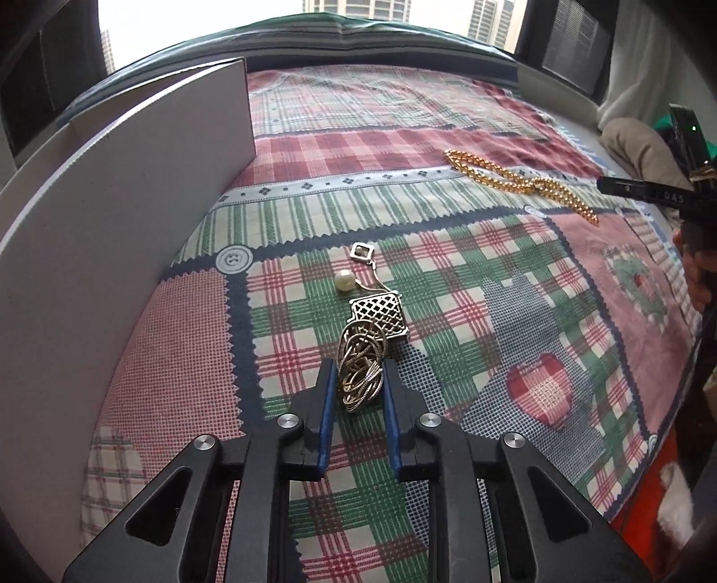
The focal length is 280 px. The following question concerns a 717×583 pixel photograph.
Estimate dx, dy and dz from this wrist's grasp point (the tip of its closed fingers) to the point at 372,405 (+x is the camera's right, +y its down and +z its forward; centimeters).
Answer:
(0.7, 1.4, -1.2)

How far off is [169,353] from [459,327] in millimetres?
156

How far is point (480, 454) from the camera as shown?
65mm

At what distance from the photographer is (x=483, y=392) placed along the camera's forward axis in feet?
0.404

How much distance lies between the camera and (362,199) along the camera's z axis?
0.195 metres

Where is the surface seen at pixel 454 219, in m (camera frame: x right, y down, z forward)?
(0.071, -0.057, 0.188)

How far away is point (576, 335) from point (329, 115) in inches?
13.33

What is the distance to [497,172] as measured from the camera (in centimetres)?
24.0

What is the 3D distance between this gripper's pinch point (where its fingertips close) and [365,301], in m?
0.033

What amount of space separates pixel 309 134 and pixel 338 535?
1.050ft

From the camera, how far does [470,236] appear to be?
0.592ft

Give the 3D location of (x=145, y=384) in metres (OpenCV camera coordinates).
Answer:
(-0.111, 0.046, 0.110)

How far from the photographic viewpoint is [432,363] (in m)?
0.130

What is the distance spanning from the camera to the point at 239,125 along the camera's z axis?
180 millimetres

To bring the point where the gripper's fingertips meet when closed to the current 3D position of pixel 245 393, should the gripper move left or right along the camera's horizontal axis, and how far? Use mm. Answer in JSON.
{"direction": "left", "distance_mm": 52}

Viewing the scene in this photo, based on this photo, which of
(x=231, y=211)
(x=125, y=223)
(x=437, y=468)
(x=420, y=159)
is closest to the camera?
(x=437, y=468)

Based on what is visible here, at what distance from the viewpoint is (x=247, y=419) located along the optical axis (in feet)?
0.362

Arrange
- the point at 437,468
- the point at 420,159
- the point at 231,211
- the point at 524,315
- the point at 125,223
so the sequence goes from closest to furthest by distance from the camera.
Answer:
the point at 437,468 < the point at 125,223 < the point at 524,315 < the point at 231,211 < the point at 420,159

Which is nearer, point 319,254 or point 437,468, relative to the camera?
point 437,468

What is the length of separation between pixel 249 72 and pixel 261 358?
563 millimetres

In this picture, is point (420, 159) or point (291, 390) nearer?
point (291, 390)

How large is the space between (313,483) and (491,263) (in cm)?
16.5

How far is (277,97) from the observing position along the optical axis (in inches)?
12.83

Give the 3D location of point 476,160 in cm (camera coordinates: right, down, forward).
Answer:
(12.4, -14.1, 24.3)

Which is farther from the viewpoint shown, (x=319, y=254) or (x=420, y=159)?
(x=420, y=159)

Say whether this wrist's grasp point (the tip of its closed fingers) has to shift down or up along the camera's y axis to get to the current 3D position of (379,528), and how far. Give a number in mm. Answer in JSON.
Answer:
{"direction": "down", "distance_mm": 60}

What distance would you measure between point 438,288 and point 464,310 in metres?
0.020
